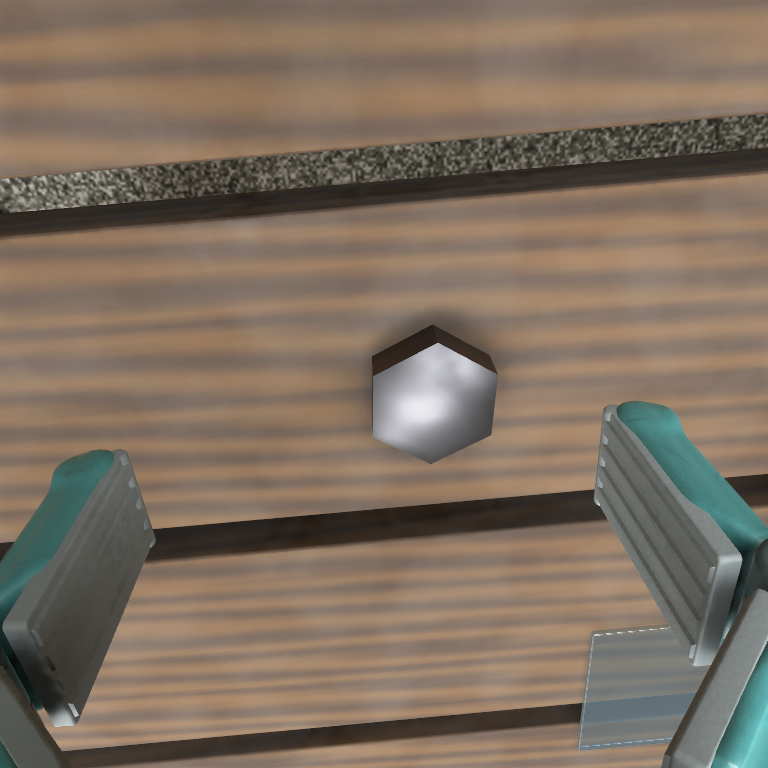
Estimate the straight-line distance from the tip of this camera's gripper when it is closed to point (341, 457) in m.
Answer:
0.129

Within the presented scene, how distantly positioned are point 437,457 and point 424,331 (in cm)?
4.8

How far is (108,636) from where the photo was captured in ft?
0.371

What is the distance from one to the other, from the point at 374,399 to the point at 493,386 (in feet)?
0.142

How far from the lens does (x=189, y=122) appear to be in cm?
19.8

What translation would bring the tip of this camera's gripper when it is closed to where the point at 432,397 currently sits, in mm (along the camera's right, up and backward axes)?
(20, 14, -90)

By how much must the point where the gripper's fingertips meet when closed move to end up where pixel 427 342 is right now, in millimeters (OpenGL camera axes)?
(18, 33, -91)

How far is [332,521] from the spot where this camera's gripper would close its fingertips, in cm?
17.3

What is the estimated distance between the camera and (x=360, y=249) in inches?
8.69

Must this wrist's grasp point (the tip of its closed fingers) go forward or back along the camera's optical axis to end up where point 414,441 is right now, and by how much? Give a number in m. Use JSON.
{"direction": "forward", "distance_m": 0.099}

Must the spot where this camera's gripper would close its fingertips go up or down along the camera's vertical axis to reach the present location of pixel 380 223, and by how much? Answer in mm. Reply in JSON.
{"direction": "up", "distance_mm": 73}

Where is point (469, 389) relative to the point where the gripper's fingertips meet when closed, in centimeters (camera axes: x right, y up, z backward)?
(3.3, 1.7, -8.9)

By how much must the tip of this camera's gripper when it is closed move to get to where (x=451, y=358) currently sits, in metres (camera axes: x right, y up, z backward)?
(0.027, 0.028, -0.088)

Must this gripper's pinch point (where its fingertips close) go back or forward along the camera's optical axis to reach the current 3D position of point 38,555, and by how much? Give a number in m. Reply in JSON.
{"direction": "back", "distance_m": 0.034}

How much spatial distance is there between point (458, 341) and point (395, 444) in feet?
0.148

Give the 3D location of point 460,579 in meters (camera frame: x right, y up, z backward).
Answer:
(0.036, -0.092, -0.300)

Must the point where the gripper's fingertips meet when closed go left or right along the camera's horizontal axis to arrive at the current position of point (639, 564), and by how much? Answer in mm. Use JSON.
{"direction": "right", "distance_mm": 50}

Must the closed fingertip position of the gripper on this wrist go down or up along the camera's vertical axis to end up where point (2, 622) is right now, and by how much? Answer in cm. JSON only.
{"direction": "down", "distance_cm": 1.7}

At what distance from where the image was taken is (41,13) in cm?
18.3

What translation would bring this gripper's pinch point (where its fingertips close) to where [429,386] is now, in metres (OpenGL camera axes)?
(0.019, 0.018, -0.088)
